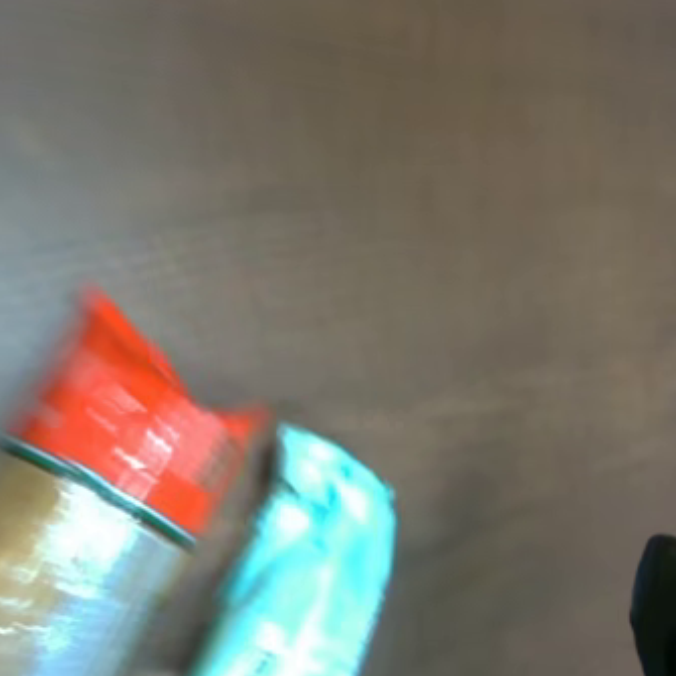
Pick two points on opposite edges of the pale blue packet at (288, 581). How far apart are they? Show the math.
Actual size: about 6.7 cm
Opposite edges: (236, 562), (376, 613)
Size in the image = sqrt((376 - 236)^2 + (613 - 562)^2) = 149 px
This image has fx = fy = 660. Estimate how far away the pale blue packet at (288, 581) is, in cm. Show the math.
Depth = focal length * actual size / size in the image = 660 * 6.7 / 149 = 29.7 cm
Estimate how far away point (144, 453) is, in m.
0.238
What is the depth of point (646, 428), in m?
0.449
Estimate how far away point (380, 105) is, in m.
0.380
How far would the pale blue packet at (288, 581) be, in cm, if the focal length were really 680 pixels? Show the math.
Depth = focal length * actual size / size in the image = 680 * 6.7 / 149 = 30.6 cm
